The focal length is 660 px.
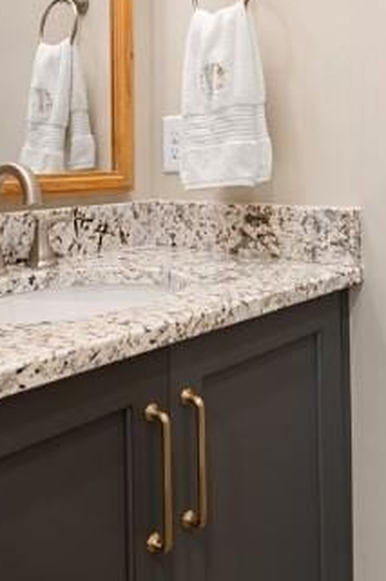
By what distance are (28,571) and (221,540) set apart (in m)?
0.32

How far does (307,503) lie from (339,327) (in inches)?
11.4

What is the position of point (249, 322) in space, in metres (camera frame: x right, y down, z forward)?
(0.08, 0.04, 0.99)

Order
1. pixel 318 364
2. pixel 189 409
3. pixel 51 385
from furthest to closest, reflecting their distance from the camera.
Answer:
pixel 318 364
pixel 189 409
pixel 51 385

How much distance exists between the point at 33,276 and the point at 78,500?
50cm

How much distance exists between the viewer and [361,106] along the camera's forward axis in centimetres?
113

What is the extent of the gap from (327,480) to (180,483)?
0.41 metres

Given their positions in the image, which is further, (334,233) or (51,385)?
(334,233)

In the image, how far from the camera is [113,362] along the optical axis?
2.57 ft

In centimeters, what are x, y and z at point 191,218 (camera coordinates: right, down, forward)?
(0, -16, 146)

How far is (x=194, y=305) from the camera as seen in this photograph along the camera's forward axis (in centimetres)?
91

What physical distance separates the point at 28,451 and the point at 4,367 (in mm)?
110

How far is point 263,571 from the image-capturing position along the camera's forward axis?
109 cm

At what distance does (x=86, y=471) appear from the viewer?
0.81 m

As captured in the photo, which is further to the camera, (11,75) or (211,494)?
(11,75)

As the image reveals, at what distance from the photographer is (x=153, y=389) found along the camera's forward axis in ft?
2.79

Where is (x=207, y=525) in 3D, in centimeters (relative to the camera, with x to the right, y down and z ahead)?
(3, 30, 97)

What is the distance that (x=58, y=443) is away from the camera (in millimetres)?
774

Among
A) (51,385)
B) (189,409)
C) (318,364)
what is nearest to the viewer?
(51,385)

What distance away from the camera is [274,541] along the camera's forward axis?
3.64ft

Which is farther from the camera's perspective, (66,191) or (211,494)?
(66,191)

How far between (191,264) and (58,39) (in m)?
0.53

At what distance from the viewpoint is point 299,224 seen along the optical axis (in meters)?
1.26
